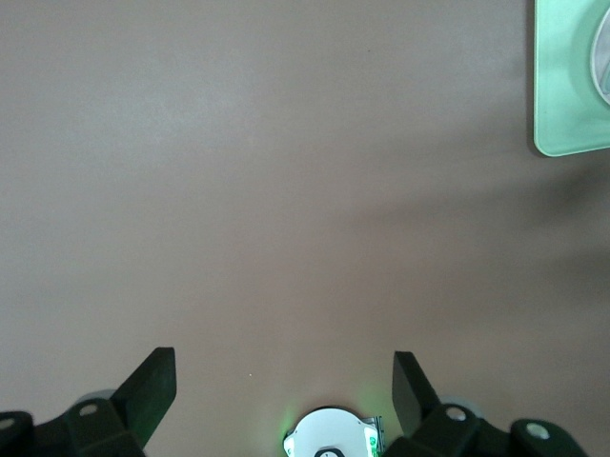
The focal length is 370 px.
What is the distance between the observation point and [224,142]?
0.581 meters

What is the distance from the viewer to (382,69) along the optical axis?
1.813ft

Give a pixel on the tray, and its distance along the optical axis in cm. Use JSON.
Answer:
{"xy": [571, 86], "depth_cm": 55.9}

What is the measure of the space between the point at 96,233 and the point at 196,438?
17.86 inches

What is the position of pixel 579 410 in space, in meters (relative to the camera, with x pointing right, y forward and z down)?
(0.540, 0.728, 0.354)

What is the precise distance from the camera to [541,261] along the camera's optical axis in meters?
0.638

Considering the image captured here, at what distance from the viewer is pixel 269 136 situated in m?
0.579

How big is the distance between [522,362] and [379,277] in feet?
1.091

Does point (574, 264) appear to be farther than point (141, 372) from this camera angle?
Yes

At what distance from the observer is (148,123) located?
57.2cm

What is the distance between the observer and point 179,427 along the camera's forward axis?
2.417 ft

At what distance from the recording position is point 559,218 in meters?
0.617

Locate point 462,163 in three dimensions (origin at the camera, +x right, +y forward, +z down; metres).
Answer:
(0.249, 0.592, -0.112)

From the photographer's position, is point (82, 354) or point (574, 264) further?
point (82, 354)

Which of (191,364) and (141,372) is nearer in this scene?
(141,372)

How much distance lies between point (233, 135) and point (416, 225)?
0.334 metres

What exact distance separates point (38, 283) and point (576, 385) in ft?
3.346

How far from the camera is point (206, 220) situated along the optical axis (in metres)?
0.617
